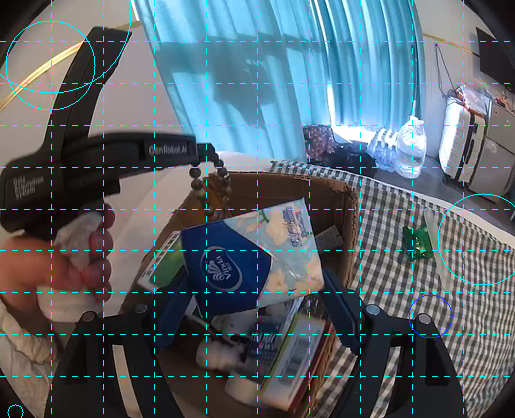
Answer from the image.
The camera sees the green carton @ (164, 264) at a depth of 19.1 cm.
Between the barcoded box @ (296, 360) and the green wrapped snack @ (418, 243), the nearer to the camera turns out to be the barcoded box.
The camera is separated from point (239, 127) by 84.3 cm.
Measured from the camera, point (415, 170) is 106.4 cm away.
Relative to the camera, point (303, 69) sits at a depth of 116.4 cm.
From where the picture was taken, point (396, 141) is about 111.3 cm away.
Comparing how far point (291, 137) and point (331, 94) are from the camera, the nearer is point (291, 137).
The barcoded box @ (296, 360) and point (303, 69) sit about 162.2 cm from each other.
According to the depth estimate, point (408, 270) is 24.1 cm from the camera.
